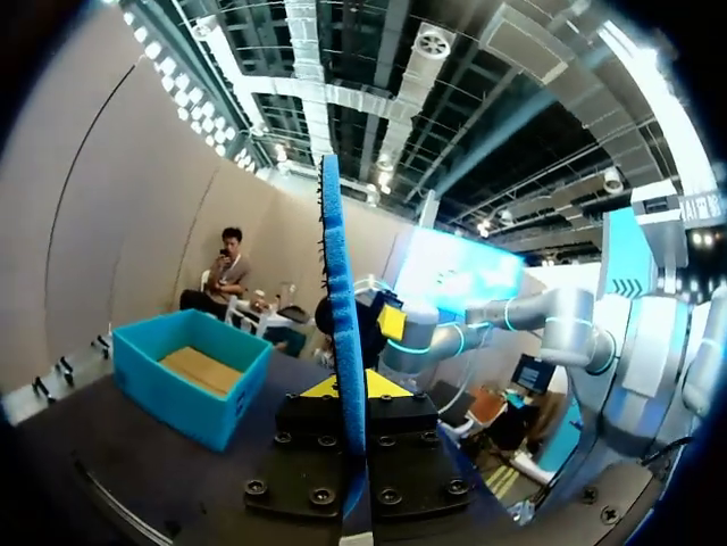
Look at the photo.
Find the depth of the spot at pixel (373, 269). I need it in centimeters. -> 236.4 centimeters or so.
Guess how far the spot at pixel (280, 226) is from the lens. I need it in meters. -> It's about 2.481 meters away.
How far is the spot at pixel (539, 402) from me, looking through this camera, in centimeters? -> It's about 177.0 centimeters away.
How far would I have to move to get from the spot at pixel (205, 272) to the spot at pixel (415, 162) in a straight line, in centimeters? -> 543.7 centimeters
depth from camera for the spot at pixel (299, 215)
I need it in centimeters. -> Estimated at 248.2 centimeters.
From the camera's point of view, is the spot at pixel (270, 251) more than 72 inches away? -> yep
